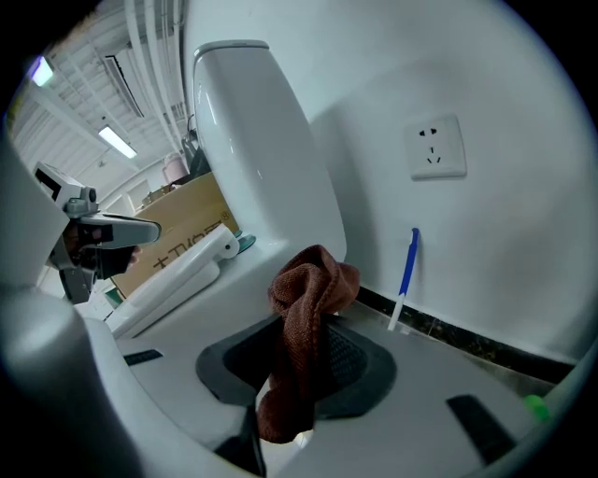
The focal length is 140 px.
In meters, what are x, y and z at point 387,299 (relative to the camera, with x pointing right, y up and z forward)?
(0.256, -0.165, 0.355)

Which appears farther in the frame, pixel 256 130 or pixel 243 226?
pixel 243 226

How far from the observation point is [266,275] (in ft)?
0.553

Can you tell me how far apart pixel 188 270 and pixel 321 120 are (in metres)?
0.349

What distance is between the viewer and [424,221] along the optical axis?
192mm

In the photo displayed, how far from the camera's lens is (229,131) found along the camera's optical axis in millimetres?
128

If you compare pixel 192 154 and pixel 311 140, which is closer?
pixel 311 140

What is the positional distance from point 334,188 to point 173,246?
1.974 ft

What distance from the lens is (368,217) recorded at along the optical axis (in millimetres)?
287

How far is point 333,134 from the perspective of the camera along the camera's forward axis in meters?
0.243

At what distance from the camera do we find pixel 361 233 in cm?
32.8

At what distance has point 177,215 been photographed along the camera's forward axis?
433mm

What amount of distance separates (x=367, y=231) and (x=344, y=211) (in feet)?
0.248

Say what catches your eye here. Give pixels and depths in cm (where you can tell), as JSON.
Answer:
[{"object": "tank", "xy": [262, 160], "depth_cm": 14.8}, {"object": "blue stick", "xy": [406, 276], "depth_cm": 21.7}, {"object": "socket", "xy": [437, 147]}, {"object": "brown cloth", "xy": [308, 299], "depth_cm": 8.9}]

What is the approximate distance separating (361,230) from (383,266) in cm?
10.8

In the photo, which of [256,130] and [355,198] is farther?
[355,198]

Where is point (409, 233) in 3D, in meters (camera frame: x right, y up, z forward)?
(0.207, 0.016, 0.225)

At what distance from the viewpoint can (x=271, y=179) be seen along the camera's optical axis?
0.157 m
